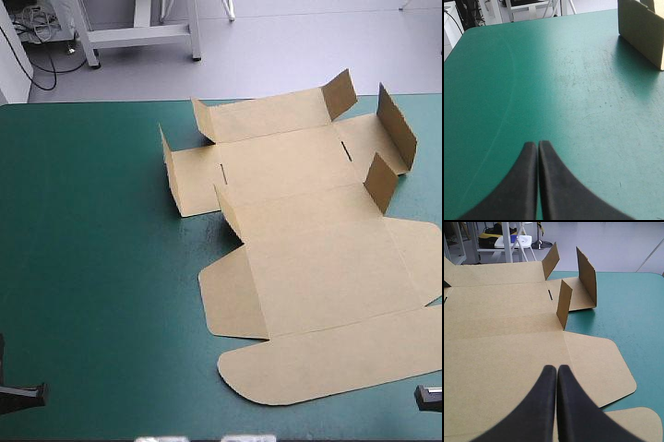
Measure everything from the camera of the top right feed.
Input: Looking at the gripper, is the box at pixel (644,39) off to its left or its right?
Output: Right.
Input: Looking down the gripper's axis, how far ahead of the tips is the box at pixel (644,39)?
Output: 377 millimetres.
